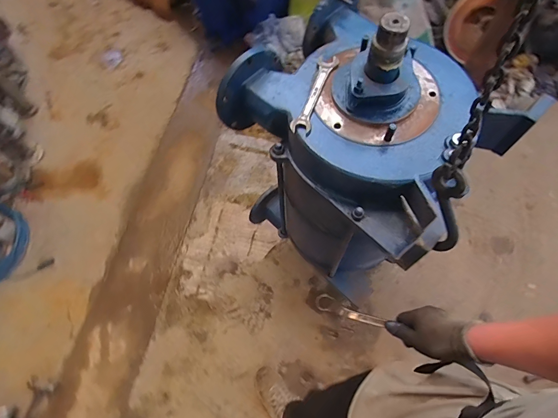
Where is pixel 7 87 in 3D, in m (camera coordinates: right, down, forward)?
(-1.475, -0.663, 1.817)

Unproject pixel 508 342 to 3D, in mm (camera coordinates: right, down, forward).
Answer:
(324, 189, 472)

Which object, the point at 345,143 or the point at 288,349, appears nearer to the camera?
the point at 345,143

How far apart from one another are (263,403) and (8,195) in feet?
5.217

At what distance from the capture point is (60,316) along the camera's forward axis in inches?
57.04

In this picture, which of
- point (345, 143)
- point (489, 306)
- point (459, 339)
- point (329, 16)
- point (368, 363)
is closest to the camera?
point (459, 339)

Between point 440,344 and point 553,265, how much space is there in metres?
1.367

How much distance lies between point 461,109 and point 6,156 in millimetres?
1994

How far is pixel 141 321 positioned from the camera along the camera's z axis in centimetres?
143.1

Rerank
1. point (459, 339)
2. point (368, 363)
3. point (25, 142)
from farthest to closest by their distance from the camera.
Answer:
point (25, 142), point (368, 363), point (459, 339)

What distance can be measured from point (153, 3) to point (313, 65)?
2.059 metres

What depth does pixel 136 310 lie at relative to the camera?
145.5 cm

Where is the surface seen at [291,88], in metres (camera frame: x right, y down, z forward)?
(0.026, -0.252, 0.700)

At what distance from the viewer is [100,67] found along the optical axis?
81.42 inches

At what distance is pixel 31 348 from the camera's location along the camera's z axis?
4.553 feet

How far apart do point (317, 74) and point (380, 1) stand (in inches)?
56.33

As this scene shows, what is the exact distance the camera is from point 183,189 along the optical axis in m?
1.683

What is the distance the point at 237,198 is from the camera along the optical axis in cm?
167.2

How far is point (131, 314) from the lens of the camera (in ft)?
4.762

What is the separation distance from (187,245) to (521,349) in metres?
1.351

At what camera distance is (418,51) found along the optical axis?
0.728 metres

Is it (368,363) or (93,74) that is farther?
(93,74)

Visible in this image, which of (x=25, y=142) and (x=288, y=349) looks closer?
(x=288, y=349)
